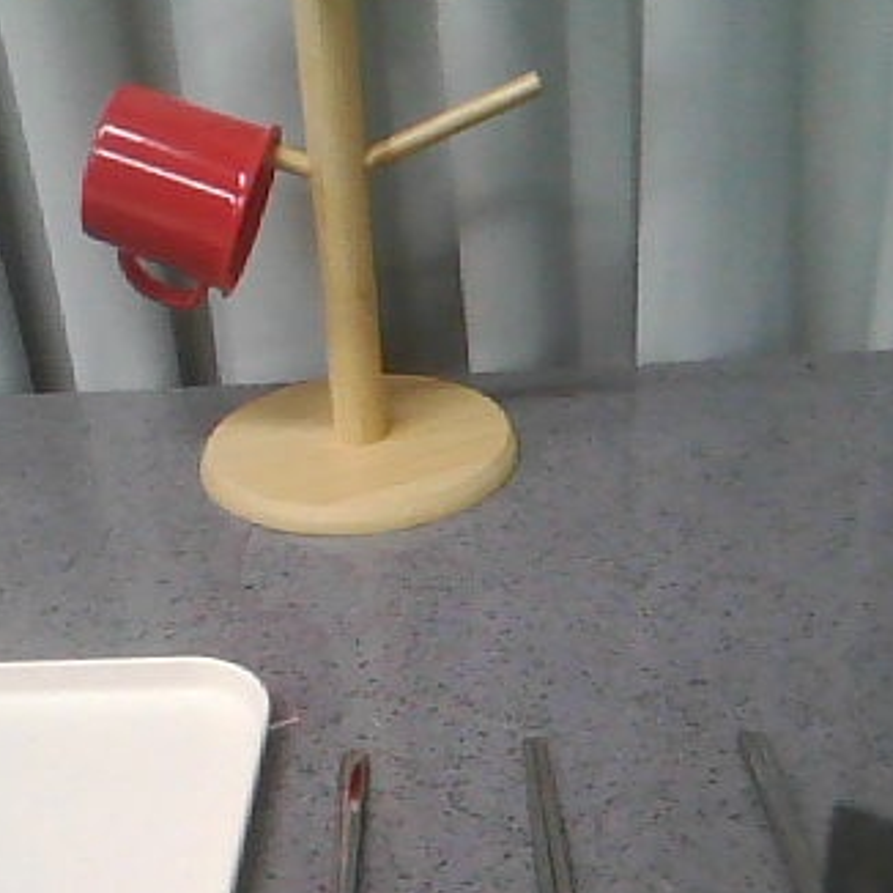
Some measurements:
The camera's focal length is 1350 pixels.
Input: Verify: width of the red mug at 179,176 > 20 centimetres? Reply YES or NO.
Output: NO
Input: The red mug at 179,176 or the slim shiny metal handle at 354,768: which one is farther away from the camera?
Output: the red mug
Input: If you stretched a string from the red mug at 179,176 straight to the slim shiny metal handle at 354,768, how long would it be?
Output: 26.0 centimetres
